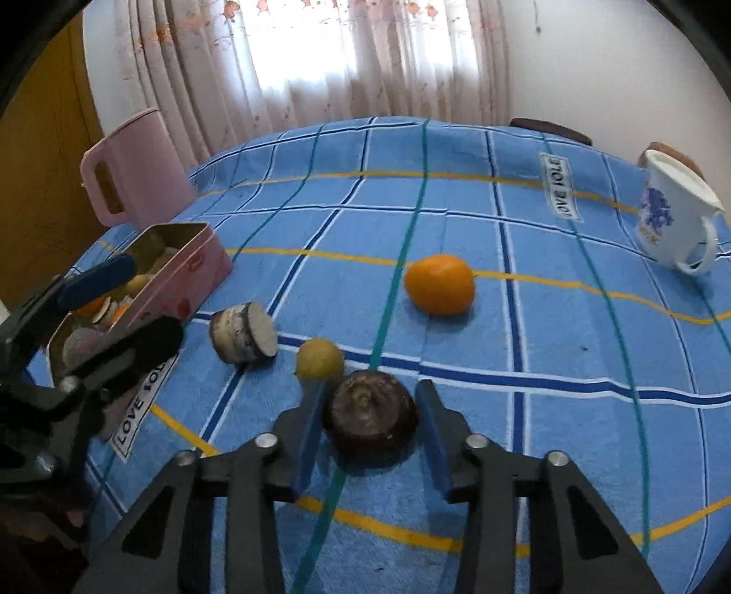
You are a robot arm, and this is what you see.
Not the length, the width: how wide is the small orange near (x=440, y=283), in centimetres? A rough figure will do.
A grasp on the small orange near (x=440, y=283) requires a jaw opening of about 4 centimetres.
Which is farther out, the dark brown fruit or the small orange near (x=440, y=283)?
Checking the dark brown fruit against the small orange near (x=440, y=283), the farther from the camera turns out to be the small orange.
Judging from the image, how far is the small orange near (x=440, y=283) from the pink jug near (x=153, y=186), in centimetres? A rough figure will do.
Straight-line distance, the small orange near (x=440, y=283) to the pink jug near (x=153, y=186): 49 centimetres.
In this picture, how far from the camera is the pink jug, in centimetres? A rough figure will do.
The pink jug sits 33 centimetres from the camera.
